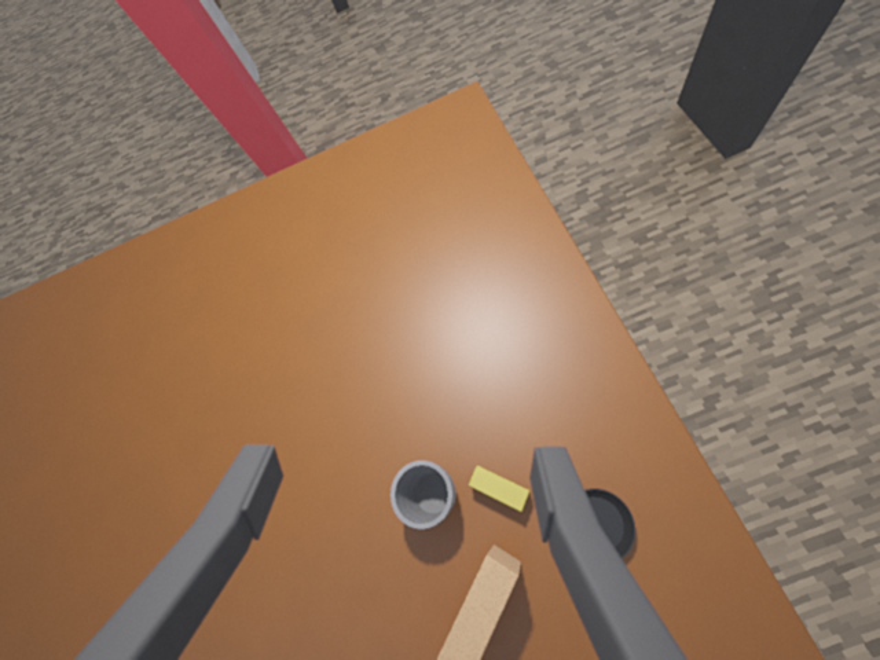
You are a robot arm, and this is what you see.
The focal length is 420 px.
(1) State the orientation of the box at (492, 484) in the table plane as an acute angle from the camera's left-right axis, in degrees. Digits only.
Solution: 25
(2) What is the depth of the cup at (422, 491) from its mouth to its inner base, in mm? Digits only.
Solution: 52
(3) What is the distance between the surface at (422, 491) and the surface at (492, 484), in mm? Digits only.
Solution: 77
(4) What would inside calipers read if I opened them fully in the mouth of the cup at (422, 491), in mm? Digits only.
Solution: 50
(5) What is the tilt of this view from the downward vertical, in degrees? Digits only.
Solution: 23
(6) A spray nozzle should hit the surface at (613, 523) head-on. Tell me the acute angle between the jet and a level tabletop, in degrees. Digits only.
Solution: 90
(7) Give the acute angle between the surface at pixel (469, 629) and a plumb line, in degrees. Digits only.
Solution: 90
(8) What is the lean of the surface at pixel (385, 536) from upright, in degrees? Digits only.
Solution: 90
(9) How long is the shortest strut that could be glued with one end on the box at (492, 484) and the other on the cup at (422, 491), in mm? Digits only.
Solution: 13
